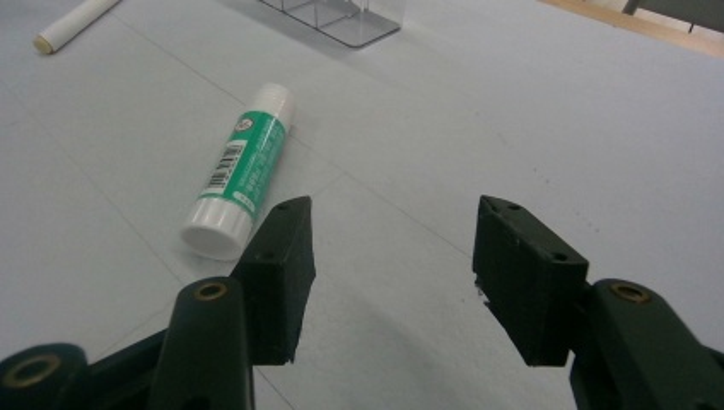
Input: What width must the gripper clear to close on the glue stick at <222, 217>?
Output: 2.2 cm
